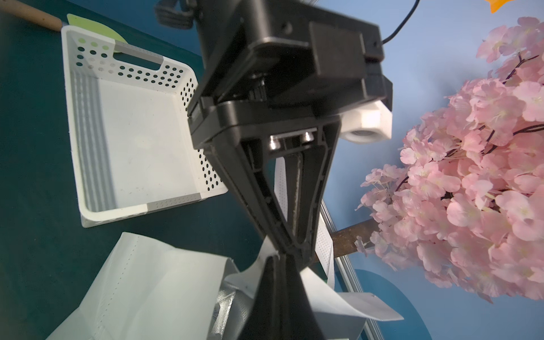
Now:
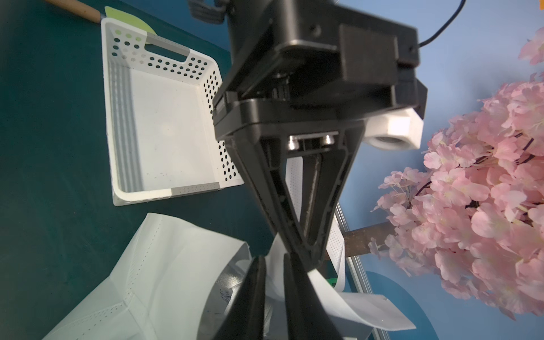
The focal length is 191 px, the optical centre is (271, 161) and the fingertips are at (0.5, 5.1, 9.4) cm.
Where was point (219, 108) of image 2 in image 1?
[194, 116]
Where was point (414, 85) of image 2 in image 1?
[382, 78]
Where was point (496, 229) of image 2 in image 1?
[469, 217]
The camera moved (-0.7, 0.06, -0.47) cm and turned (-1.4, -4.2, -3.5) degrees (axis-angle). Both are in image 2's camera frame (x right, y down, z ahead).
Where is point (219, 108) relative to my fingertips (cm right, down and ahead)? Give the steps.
Same point in image 1: (194, 116)
Lens distortion: small
Corrected for the turn = (194, 116) rotated by (1.4, 4.2, 3.5) degrees = (212, 108)
Disparity in x = 212 − 219 = -7 px, too small to triangulate
Depth by eye ≈ 11.3 cm
Right of the camera ≈ -3.1 cm
Down from the camera ≈ -2.9 cm
From the fingertips = (right, down, depth) − fingertips = (-3.1, -2.9, 11.3) − (0.5, 5.1, 9.4) = (-3.6, -8.0, 1.9) cm
If I closed now, would that point be between the fingertips? no
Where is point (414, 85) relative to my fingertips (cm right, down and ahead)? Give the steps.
Same point in image 1: (382, 78)
Lens distortion: small
Corrected for the turn = (382, 78) rotated by (1.4, 4.2, 3.5) degrees = (408, 76)
Disparity in y = 76 − 85 = -9 px, too small to triangulate
Depth by eye ≈ 8.1 cm
Right of the camera ≈ 6.1 cm
Down from the camera ≈ -3.0 cm
From the fingertips = (right, down, depth) − fingertips = (6.1, -3.0, 8.1) − (0.5, 5.1, 9.4) = (5.6, -8.1, -1.3) cm
If I closed now, would that point be between the fingertips? no
